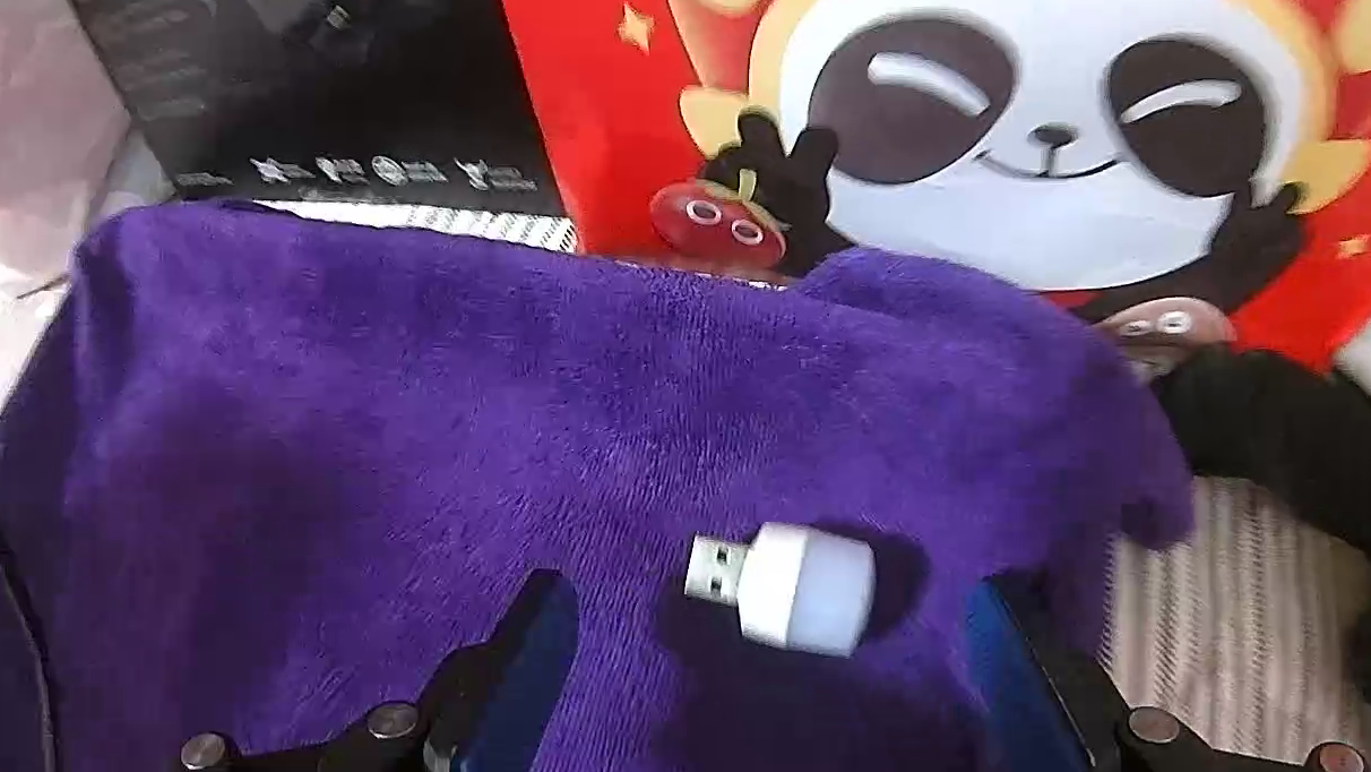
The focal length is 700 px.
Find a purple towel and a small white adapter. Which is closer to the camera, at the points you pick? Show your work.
Purple towel: pixel (284, 459), depth ~ 15.5 cm
Small white adapter: pixel (800, 586), depth ~ 12.2 cm
Depths: 12.2 < 15.5
Answer: small white adapter
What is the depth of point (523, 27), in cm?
12.9
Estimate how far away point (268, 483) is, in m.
0.152
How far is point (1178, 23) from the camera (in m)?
0.092
